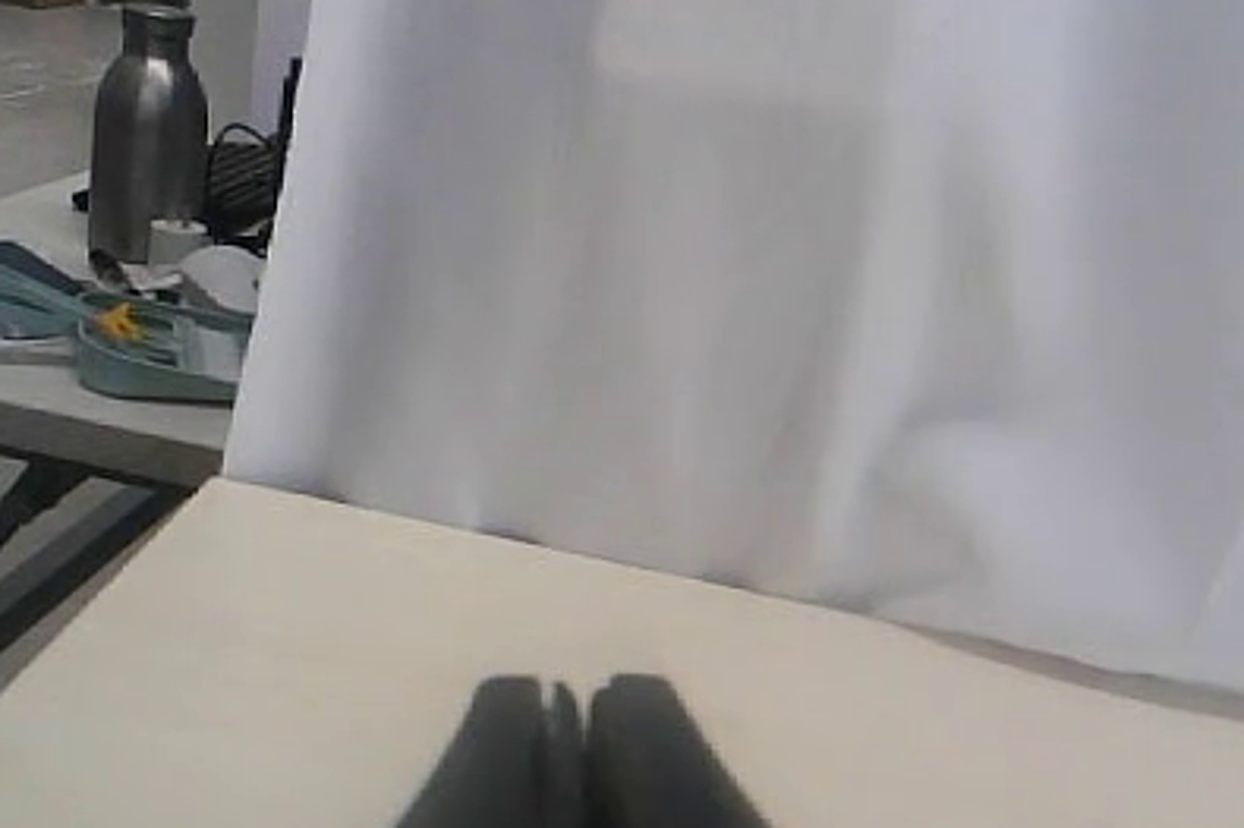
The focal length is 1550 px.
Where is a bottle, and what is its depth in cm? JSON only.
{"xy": [152, 136], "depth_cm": 115.2}
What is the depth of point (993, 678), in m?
0.68
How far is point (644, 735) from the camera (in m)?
0.10
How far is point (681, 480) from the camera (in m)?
0.72
